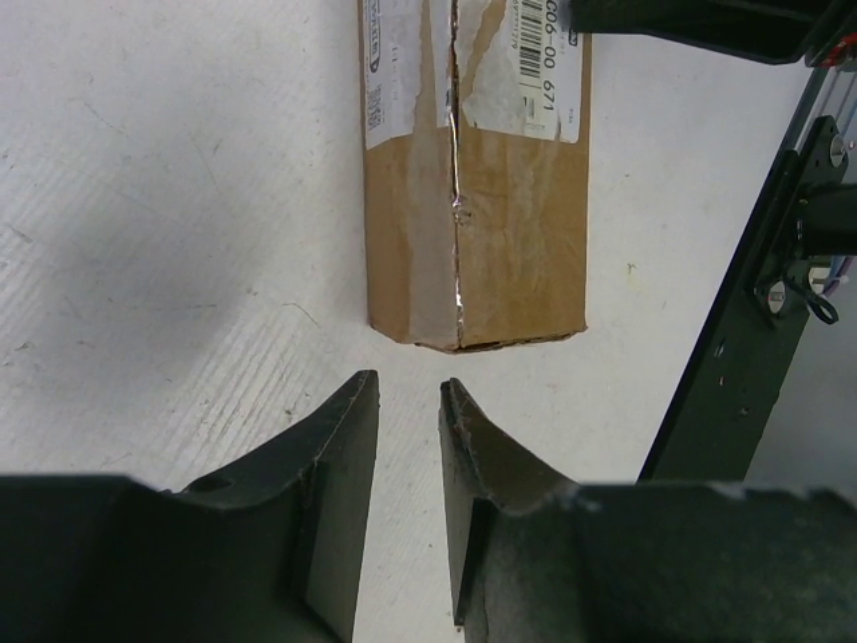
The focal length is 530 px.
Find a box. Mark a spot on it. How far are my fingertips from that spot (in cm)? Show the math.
Where the fingertips would meet: pixel (407, 388), depth ≈ 14.9 cm
Box: pixel (477, 97), depth ≈ 18.8 cm
Forward = object depth - fingertip depth = 18.8 - 14.9 = 3.9 cm
Right of the fingertips ≈ 2.4 cm
Down from the fingertips ≈ -10.0 cm
Straight-line distance = √(forward² + right² + down²) = √(3.9² + 2.4² + (-10.0)²) = 11.0 cm
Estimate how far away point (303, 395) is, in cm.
24.1
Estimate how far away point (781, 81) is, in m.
0.44
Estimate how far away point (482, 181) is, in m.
0.19
